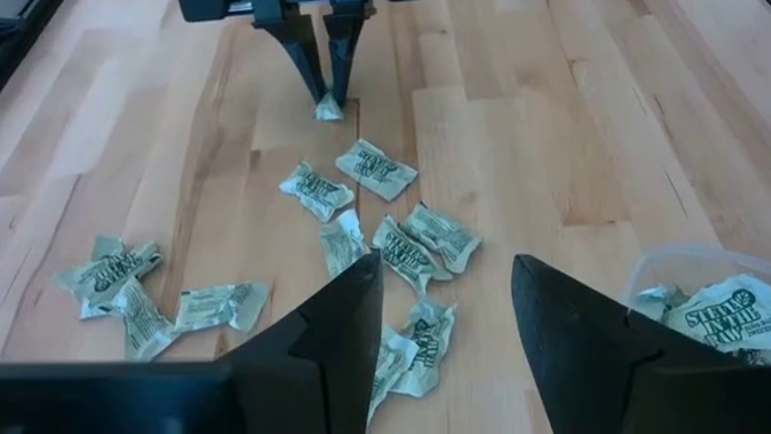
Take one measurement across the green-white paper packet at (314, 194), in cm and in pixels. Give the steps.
Physical size ≈ 2.3 cm
Opposite edges: (306, 206), (326, 179)
Size in pixels = √((326 - 306)² + (206 - 179)²) = 34 px
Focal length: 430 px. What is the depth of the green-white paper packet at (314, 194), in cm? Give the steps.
Distance from the camera = focal length · physical size / size in pixels = 430 · 2.3 / 34 = 29.1 cm
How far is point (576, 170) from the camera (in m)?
0.298
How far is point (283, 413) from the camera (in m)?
0.046
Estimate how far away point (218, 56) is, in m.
0.413
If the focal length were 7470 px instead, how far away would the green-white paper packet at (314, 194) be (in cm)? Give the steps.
Distance from the camera = focal length · physical size / size in pixels = 7470 · 2.3 / 34 = 505.3 cm
